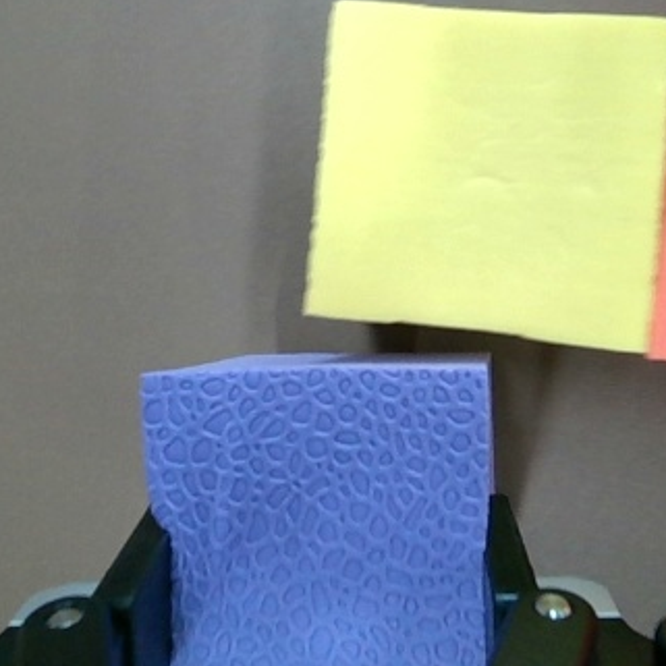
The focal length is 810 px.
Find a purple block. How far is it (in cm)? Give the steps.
Location: (320, 484)
Endpoints: (173, 544), (482, 544)
Size in the image = 482 - 173 = 309 px
Physical size: about 5.1 cm
Distance = focal length * physical size / size in the image = 810 * 5.1 / 309 = 13.4 cm
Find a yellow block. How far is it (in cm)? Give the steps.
Location: (494, 148)
Endpoints: (321, 154), (662, 186)
Size in the image = sqrt((662 - 321)^2 + (186 - 154)^2) = 342 px
Physical size: about 6.1 cm
Distance = focal length * physical size / size in the image = 810 * 6.1 / 342 = 14.4 cm
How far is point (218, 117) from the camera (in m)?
0.22
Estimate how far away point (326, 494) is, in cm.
13.1
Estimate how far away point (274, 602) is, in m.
0.13
